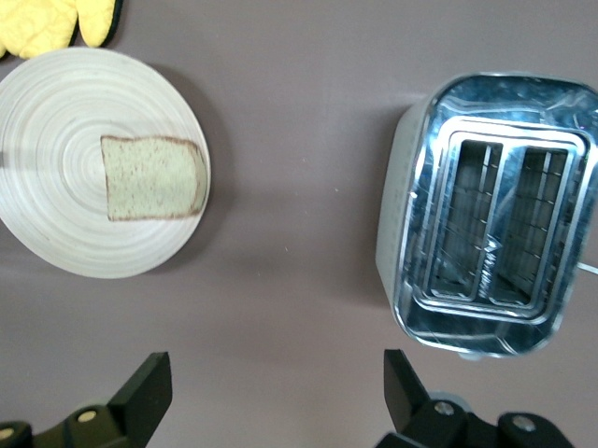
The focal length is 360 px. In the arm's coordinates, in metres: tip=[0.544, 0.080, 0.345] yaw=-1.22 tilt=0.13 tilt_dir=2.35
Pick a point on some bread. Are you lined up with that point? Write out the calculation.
Bread: pixel (156, 177)
Going straight down, the gripper lands at: (321, 225)
Gap right in the picture ≈ -0.216 m
Gap up in the picture ≈ 0.070 m
Picture right, in the arm's axes = (cos(yaw), sin(yaw)) = (cos(-1.22), sin(-1.22)) = (0.344, -0.939)
Picture up, in the arm's axes = (-sin(yaw), cos(yaw)) = (0.939, 0.344)
Move = gap right * picture right + gap up * picture up = -0.216 * (0.344, -0.939) + 0.070 * (0.939, 0.344) = (-0.009, 0.227) m
Target = tip + move = (0.544, 0.080) + (-0.009, 0.227) = (0.535, 0.307) m
Length of the move = sqrt((-0.009)^2 + 0.227^2) = 0.227 m
Lined up (within 0.02 m)? 0.227 >= 0.02, so no
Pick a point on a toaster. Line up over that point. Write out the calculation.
Toaster: pixel (489, 196)
Going straight down, the gripper lands at: (321, 225)
Gap right in the picture ≈ 0.156 m
Gap up in the picture ≈ 0.057 m
Picture right, in the arm's axes = (cos(yaw), sin(yaw)) = (cos(-1.22), sin(-1.22)) = (0.344, -0.939)
Picture up, in the arm's axes = (-sin(yaw), cos(yaw)) = (0.939, 0.344)
Move = gap right * picture right + gap up * picture up = 0.156 * (0.344, -0.939) + 0.057 * (0.939, 0.344) = (0.107, -0.127) m
Target = tip + move = (0.544, 0.080) + (0.107, -0.127) = (0.651, -0.047) m
Length of the move = sqrt(0.107^2 + (-0.127)^2) = 0.166 m
Lined up already (within 0.02 m)? 0.166 >= 0.02, so no
